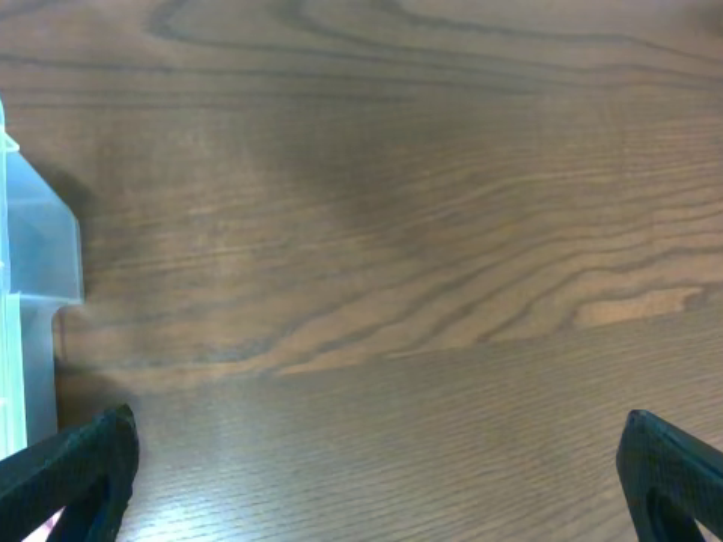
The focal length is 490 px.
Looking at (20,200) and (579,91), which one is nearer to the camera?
(20,200)

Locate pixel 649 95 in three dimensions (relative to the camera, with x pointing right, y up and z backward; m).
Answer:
(0.252, 0.153, -0.415)

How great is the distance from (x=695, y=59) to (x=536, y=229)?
0.786ft

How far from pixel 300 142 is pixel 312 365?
6.26 inches

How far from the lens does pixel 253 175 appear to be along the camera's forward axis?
1.134 feet

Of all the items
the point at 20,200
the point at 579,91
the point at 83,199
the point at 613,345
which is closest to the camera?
the point at 20,200

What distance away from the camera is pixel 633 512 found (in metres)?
0.09

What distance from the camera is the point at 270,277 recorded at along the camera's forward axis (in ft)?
1.10

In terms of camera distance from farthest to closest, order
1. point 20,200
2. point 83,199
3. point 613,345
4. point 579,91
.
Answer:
point 579,91 → point 613,345 → point 83,199 → point 20,200

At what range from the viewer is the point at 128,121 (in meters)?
0.34

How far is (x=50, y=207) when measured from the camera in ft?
0.91

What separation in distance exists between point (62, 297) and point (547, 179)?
0.35 m

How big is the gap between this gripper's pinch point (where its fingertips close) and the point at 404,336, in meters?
0.25

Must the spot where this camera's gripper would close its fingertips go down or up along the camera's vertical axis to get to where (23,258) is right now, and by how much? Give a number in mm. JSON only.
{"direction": "up", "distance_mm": 40}

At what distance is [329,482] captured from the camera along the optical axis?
31.8cm

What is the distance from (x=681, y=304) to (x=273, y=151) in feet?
1.12

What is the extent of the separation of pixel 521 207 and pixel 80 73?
0.33 m

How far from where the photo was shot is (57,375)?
0.998 ft

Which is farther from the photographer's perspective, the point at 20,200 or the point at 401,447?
the point at 401,447

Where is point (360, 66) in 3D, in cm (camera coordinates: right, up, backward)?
(0.0, 15.7, -37.4)

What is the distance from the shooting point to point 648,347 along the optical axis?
0.37 meters

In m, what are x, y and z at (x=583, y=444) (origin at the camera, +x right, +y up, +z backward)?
(0.162, -0.127, -0.349)

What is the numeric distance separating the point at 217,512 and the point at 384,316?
163mm

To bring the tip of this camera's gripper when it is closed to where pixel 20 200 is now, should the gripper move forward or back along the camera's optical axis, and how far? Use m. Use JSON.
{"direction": "forward", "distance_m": 0.131}

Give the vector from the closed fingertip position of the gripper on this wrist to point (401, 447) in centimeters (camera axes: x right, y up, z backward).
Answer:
(2.4, -8.5, -23.4)

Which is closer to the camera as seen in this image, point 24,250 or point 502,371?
point 24,250

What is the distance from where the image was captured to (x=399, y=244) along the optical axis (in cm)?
35.4
